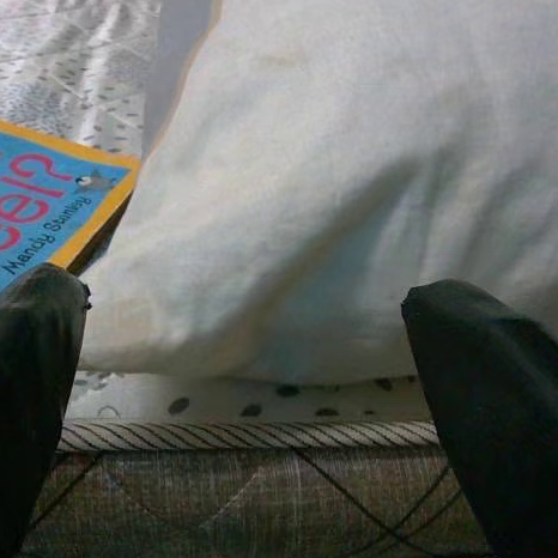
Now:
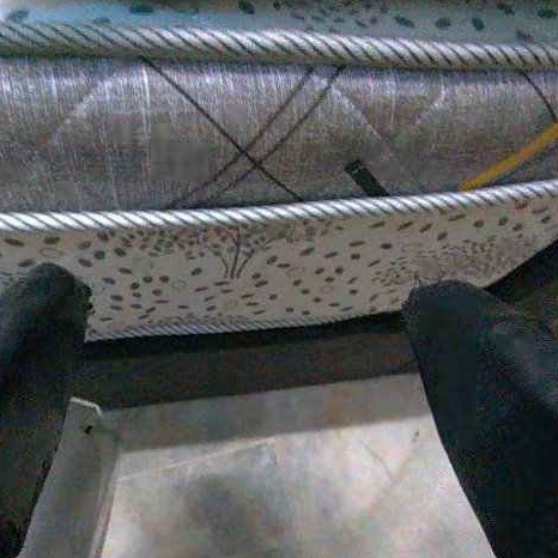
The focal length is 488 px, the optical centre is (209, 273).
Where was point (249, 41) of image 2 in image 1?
[396, 436]
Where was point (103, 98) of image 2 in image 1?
[257, 491]
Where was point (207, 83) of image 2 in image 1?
[355, 470]
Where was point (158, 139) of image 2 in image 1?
[307, 525]
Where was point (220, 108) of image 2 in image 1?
[368, 494]
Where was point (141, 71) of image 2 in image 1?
[294, 463]
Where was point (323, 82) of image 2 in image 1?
hidden
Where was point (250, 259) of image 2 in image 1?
out of view
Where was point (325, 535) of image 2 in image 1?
out of view
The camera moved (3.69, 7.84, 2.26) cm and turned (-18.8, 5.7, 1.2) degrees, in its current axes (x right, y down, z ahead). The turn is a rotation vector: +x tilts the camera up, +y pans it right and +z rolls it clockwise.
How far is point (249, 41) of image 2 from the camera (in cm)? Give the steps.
Same point in image 1: (396, 436)
Lens distortion: small
With the camera's turn undone = (396, 436) rotated by (18.8, -5.7, -1.2) degrees = (336, 265)
Disparity in y = 265 - 41 = 224 px
Pixels from centre = 265 - 273 = -8 px
Depth = (focal length * move down - pixels from centre * move ahead) / disparity = (488 * 7.84 - (-8) * 2.26) / 224 = (3825.92 - (-18.08)) / 224 = 3844 / 224 = 17.2 cm
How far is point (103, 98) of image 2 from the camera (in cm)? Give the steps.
Same point in image 1: (257, 491)
Lens distortion: small
With the camera's turn undone = (257, 491) rotated by (18.8, -5.7, -1.2) degrees = (208, 317)
Disparity in y = 317 - 98 = 219 px
Pixels from centre = 317 - 273 = 44 px
Depth = (focal length * move down - pixels from centre * move ahead) / disparity = (488 * 7.84 - 44 * 2.26) / 219 = (3825.92 - 99.44) / 219 = 3726.48 / 219 = 17.0 cm
